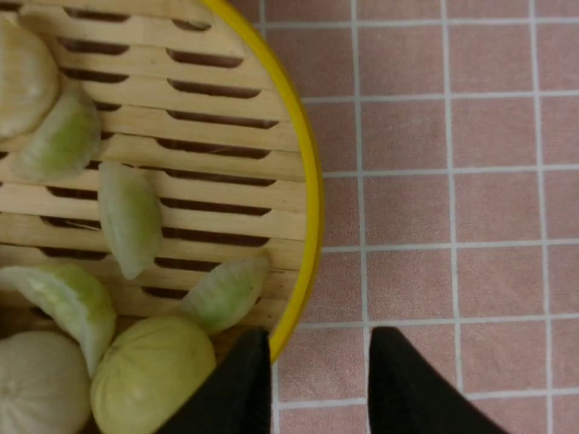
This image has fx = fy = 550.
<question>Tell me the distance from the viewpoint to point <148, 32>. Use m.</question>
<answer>0.244</answer>
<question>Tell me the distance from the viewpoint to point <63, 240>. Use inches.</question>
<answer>9.4</answer>
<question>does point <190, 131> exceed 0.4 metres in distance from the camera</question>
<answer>No</answer>
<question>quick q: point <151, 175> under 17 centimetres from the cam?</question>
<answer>No</answer>
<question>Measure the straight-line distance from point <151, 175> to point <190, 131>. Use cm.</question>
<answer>2.6</answer>
